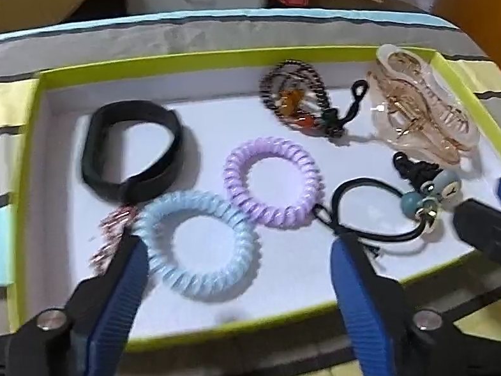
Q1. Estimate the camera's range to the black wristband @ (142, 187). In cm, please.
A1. 18.3

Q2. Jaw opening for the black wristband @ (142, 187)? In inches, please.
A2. 2.0

